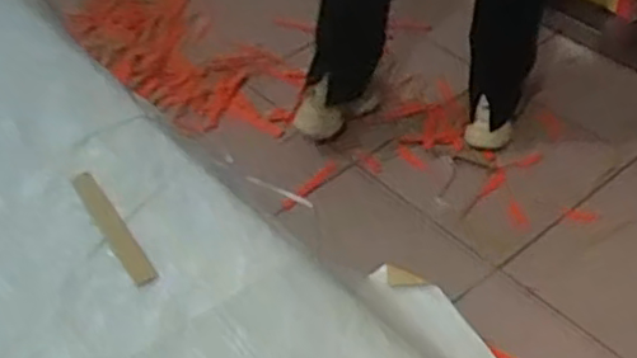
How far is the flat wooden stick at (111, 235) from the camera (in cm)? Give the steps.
Endpoints: (77, 175), (149, 283)
Physical size ~ 11.2 cm
Size in the image = sqrt((149 - 77)**2 + (283 - 175)**2) = 130 px
Focal length ~ 820 px
Distance from the camera = focal length * physical size / size in the image = 820 * 11.2 / 130 = 70.6 cm
